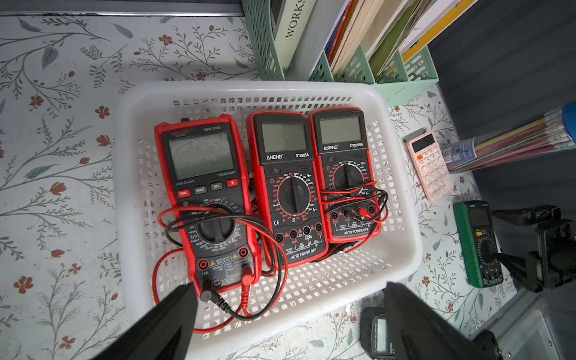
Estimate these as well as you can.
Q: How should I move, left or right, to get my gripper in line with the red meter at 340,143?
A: Right
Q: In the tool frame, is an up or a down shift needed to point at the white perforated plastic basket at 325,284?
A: Down
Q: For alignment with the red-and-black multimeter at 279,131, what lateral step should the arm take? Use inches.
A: Left: 0.4 inches
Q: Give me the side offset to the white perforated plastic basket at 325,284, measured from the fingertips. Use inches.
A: Right: 1.9 inches
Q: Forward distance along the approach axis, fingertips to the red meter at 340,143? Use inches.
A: ~8.8 inches
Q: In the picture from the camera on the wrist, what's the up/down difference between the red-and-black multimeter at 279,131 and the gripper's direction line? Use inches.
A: Up: 0.9 inches
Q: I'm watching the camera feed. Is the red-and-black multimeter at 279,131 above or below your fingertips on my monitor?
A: Above
